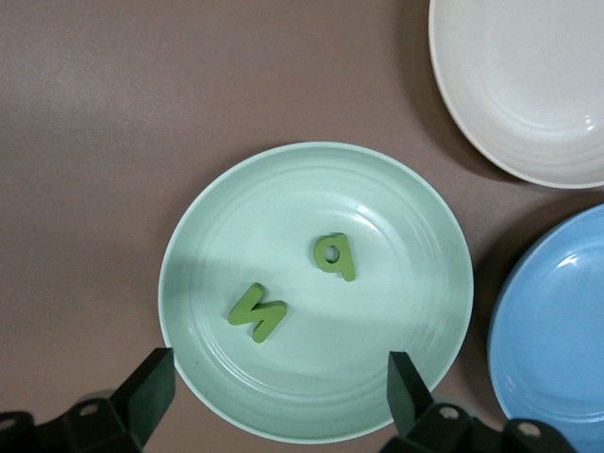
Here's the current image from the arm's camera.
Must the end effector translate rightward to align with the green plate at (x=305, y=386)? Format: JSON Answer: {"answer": true}
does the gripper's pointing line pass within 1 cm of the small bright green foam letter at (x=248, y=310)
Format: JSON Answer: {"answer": false}
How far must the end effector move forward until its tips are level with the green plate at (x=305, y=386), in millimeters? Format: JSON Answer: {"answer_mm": 89}
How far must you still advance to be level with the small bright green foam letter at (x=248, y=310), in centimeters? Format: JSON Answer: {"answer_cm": 7.6}
